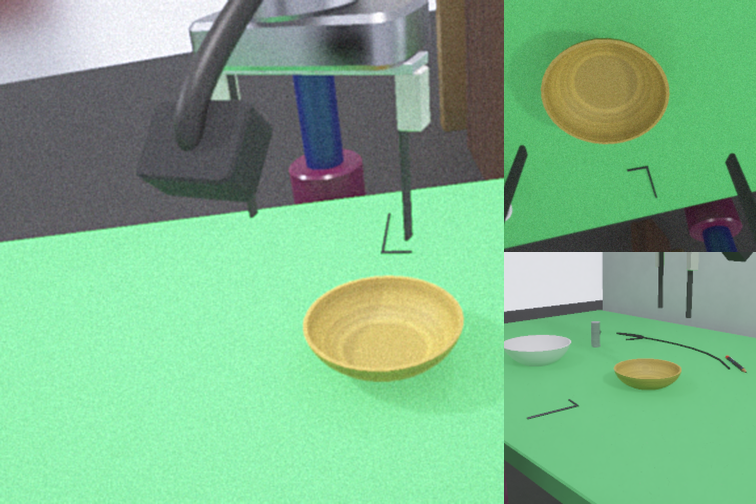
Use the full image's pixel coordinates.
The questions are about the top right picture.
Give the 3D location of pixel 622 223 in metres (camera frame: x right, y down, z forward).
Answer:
(-0.053, 0.715, 1.839)

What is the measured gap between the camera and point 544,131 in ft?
0.973

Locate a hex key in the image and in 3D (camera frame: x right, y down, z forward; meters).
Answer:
(649, 176), at (0.027, 0.072, 0.362)

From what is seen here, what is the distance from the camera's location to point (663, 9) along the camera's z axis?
21.0cm

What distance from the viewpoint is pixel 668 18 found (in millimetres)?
215

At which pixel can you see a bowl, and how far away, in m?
[605, 91], 0.257 m

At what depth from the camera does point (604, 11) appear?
0.208m

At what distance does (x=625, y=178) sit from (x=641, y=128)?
130 millimetres

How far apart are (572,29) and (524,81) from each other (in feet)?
0.251

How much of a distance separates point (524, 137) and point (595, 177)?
4.68 inches

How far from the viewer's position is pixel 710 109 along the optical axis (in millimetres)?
287

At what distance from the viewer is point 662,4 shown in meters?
0.207

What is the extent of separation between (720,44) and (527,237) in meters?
0.485

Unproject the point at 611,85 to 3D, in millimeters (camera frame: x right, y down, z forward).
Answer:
(-19, -41, 253)

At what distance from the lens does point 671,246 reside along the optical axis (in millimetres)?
2148

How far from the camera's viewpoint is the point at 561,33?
0.218 meters
